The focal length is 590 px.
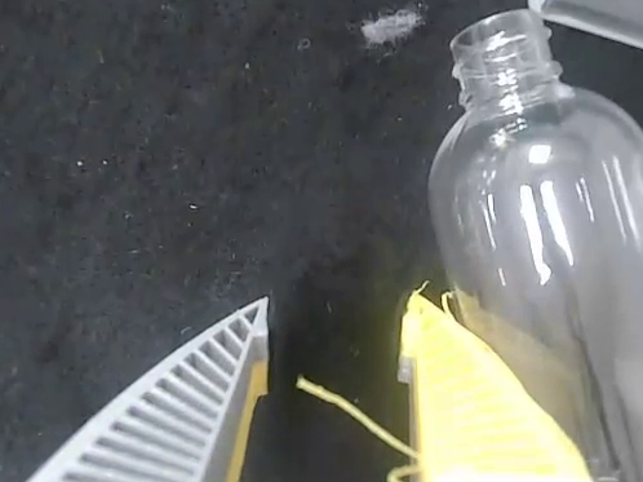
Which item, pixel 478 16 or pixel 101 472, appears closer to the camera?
pixel 101 472

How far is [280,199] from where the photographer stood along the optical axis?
154 mm

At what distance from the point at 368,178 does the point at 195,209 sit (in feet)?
0.152

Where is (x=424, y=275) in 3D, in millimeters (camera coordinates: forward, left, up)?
(153, -27, -9)

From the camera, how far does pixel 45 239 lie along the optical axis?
0.155 m

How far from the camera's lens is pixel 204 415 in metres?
0.098

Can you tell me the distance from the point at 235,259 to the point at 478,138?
0.068 metres

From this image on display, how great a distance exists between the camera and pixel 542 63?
0.126 m

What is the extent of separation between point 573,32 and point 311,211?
0.082 metres

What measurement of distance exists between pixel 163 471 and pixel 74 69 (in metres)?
0.113

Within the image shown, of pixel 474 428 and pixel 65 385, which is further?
pixel 65 385

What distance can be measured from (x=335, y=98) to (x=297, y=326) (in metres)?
0.061

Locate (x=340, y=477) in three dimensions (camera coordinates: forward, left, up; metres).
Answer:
(0.154, -0.005, -0.061)

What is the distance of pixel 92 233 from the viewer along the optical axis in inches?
6.11

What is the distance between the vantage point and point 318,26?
0.153 m

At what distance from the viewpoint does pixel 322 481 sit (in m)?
0.154

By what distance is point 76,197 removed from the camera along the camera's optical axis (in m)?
0.155

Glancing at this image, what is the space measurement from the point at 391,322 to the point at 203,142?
6.8 cm

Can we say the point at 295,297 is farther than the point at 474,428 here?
Yes

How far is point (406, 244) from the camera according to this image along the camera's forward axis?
15.3 cm

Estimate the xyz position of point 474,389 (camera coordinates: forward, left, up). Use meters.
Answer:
(0.102, -0.027, -0.026)
